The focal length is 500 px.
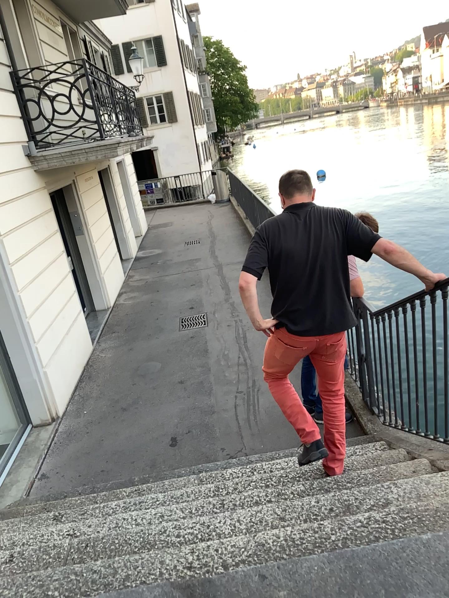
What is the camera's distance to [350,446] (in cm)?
334

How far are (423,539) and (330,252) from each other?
1.30m

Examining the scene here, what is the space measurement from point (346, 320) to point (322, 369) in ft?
1.07

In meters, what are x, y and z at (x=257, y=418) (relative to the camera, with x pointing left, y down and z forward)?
(-0.29, 1.12, 4.61)

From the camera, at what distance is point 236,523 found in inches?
87.0

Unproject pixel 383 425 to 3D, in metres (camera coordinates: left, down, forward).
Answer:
(-1.13, 0.91, 3.56)

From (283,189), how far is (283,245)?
33cm

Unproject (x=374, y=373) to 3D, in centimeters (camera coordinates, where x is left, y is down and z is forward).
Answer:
(-113, 58, 381)

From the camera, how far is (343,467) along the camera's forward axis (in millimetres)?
2781

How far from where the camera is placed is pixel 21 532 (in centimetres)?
266

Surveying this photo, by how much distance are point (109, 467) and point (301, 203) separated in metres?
2.82

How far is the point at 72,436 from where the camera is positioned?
15.7 ft

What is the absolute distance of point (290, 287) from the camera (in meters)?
2.50

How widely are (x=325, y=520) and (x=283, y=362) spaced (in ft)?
3.00

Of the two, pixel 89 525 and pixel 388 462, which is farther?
pixel 388 462

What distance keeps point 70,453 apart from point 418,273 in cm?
347

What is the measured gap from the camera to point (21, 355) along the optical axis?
15.7 feet

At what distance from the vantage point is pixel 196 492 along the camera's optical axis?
2.92m

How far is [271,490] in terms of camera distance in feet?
8.67
